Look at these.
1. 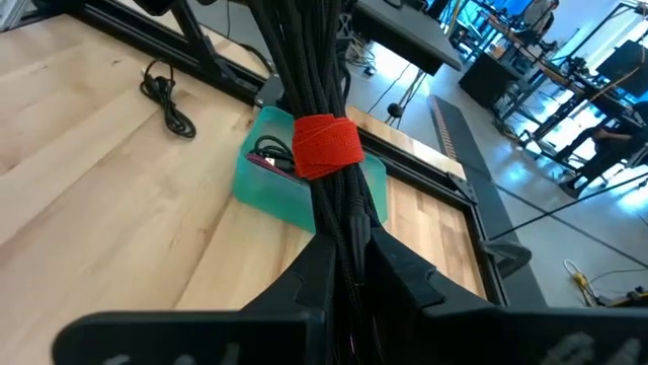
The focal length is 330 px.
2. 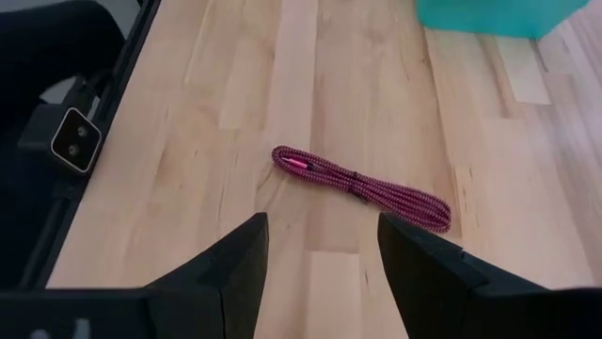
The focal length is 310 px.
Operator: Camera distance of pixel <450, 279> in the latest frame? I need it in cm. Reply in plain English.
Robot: Approximately 6.6 cm.
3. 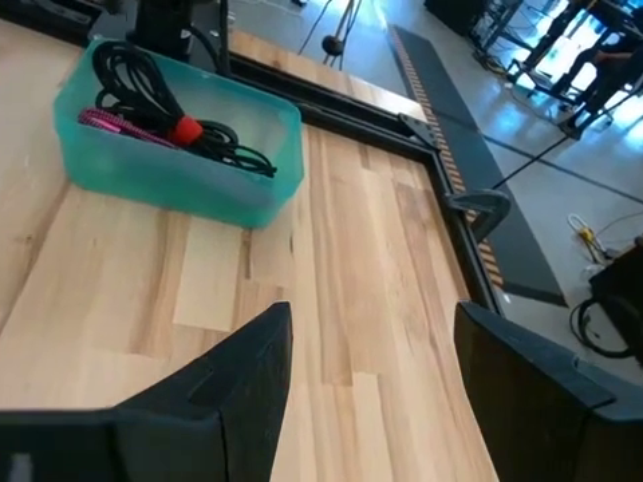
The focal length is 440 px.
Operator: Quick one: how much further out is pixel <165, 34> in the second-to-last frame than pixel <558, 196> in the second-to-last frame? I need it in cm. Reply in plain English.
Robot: 6.0 cm farther.
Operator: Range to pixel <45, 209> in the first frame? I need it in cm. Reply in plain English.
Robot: Around 28.3 cm.
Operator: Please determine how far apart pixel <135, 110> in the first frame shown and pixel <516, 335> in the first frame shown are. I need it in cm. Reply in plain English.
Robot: Approximately 46.8 cm.
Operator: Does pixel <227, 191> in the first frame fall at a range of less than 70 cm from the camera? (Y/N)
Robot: Y
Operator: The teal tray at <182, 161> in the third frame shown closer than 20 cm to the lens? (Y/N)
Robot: N
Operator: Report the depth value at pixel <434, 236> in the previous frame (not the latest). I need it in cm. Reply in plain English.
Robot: That's 8.5 cm.
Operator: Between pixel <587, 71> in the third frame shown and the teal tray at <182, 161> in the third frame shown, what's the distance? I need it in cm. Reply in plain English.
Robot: 498.0 cm or so.
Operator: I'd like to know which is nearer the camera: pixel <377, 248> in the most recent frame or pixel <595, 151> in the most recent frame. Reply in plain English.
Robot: Pixel <377, 248> in the most recent frame is closest.
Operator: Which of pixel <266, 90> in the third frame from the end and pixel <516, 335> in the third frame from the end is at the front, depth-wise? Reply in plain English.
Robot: Pixel <516, 335> in the third frame from the end, I think.
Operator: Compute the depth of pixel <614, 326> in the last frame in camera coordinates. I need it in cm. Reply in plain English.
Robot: Maybe 223.0 cm.
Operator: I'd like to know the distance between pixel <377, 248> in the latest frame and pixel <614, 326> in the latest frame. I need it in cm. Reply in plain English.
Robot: Straight line: 237.7 cm.
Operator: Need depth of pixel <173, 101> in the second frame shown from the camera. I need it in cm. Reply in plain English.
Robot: Pixel <173, 101> in the second frame shown sits about 31.1 cm away.
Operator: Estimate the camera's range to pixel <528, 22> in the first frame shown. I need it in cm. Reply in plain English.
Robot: It's roughly 455.5 cm from the lens.
